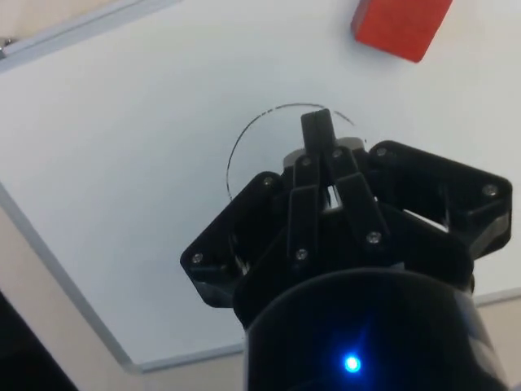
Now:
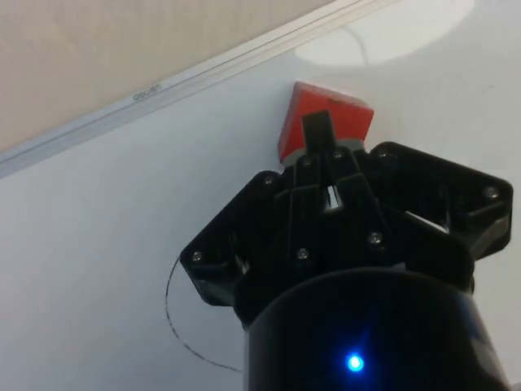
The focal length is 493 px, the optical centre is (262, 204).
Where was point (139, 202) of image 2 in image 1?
[209, 76]
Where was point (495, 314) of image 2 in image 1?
out of view
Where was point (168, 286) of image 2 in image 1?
[229, 160]
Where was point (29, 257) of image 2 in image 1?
[105, 122]
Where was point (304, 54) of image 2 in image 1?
out of view
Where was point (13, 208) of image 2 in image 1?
[92, 73]
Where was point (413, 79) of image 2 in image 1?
out of view
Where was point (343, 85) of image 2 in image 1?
out of view
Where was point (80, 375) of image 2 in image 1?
[144, 235]
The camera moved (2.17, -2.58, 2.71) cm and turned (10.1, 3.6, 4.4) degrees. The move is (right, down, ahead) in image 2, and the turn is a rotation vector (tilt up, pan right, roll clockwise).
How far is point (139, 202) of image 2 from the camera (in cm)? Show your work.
Same point in image 1: (209, 76)
Lens distortion: small
Without the rotation = (209, 76) rotated by (-10.1, -3.6, -4.4) degrees = (173, 170)
Disparity in x = 173 - 139 = 34 px
Pixels from centre = 173 - 262 = -89 px
Depth = (focal length * move right - pixels from centre * move ahead) / disparity = (493 * 2.17 - (-89) * 2.71) / 34 = (1069.81 - (-241.19)) / 34 = 1311 / 34 = 38.6 cm
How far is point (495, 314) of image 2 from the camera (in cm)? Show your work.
Same point in image 1: out of view, so can't triangulate
Depth ≈ 42.6 cm
